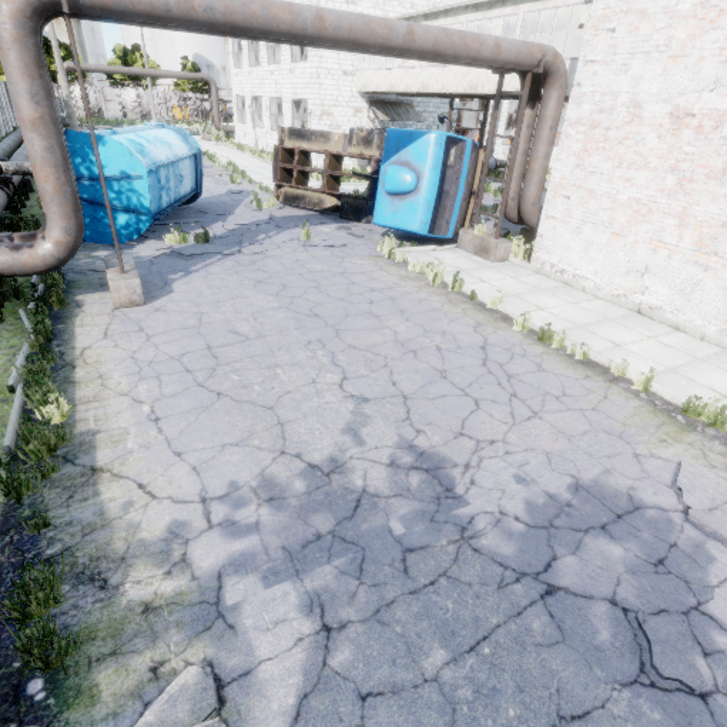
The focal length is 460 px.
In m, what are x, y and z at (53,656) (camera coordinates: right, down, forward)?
(-2.41, 2.28, 3.50)

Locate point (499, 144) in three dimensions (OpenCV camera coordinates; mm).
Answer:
(10078, -16181, 34134)

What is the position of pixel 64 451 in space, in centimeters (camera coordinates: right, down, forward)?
(-362, 107, 553)

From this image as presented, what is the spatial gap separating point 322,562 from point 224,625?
1.00 meters

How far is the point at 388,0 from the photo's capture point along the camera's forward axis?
2619cm

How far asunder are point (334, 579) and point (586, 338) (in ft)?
24.3

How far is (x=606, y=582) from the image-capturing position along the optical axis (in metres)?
4.33

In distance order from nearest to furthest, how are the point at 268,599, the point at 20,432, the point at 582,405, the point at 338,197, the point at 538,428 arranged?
the point at 268,599, the point at 20,432, the point at 538,428, the point at 582,405, the point at 338,197

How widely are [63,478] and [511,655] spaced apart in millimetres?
4947

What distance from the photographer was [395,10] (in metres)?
26.6

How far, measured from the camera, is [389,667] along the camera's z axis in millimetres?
3556

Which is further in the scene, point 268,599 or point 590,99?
point 590,99

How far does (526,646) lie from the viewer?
3.76 m

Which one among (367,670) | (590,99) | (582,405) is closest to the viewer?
(367,670)

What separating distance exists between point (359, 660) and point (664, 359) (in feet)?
26.2

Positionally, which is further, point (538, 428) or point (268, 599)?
point (538, 428)

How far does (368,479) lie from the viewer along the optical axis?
17.6 feet

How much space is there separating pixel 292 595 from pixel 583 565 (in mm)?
2865

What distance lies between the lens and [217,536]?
4556mm

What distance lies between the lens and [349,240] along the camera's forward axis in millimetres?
14942

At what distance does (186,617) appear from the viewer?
3.82 meters

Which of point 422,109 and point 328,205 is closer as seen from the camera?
point 328,205

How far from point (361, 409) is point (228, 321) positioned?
3841mm
